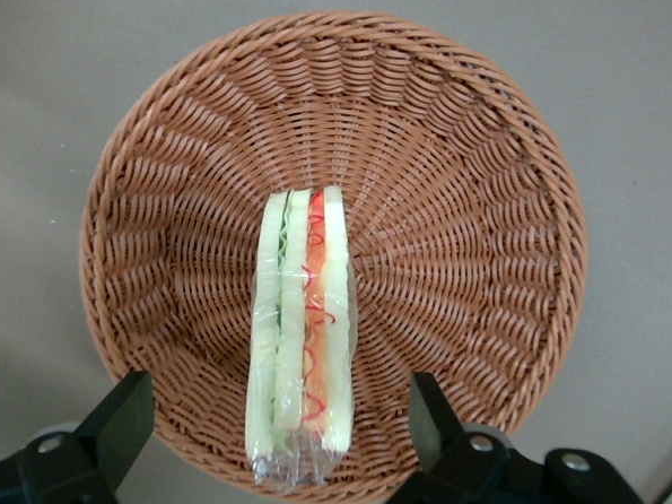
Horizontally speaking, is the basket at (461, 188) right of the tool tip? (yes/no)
yes
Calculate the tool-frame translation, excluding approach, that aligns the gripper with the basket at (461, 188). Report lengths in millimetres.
107 mm right / 64 mm up
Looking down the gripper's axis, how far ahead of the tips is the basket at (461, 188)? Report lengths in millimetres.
134 mm
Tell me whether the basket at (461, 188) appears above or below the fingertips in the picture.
above
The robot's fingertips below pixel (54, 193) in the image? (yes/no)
yes
